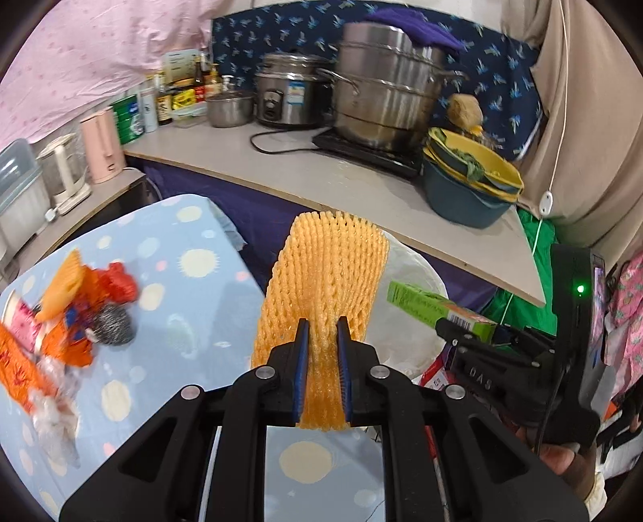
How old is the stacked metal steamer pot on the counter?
The photo can't tell us how old the steamer pot is.
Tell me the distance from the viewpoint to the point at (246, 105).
69.2 cm
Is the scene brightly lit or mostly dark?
Brightly lit
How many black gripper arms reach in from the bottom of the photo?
Two
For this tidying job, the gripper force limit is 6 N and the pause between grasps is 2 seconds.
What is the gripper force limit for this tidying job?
The gripper force limit is 6 N.
